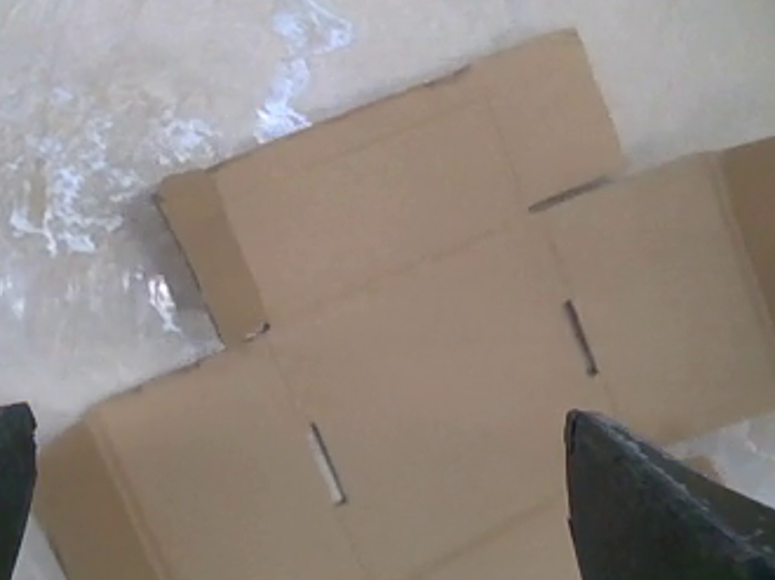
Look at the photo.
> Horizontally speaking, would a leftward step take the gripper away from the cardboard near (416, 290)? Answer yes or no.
yes
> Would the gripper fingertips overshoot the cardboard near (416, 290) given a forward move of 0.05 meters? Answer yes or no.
no
